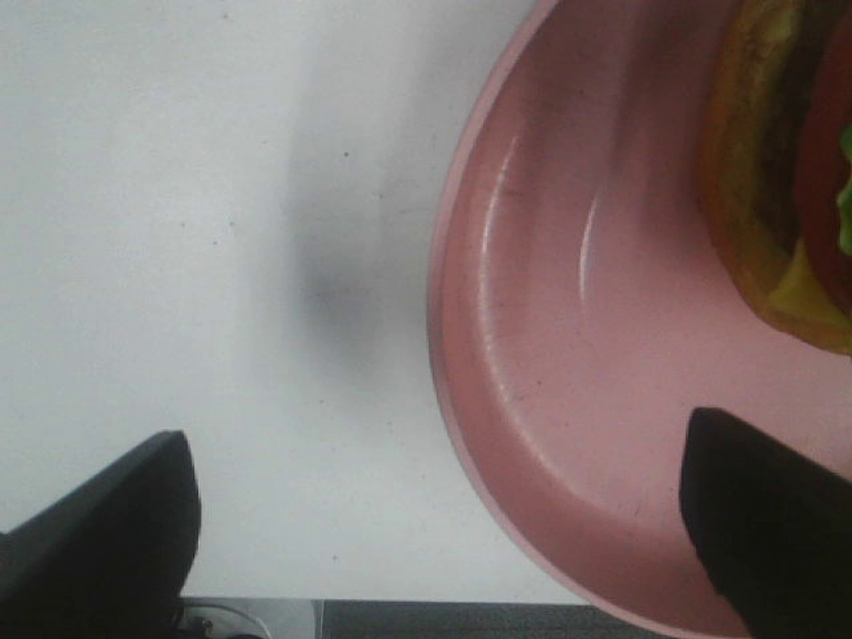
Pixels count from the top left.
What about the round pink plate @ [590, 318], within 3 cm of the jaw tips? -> nope
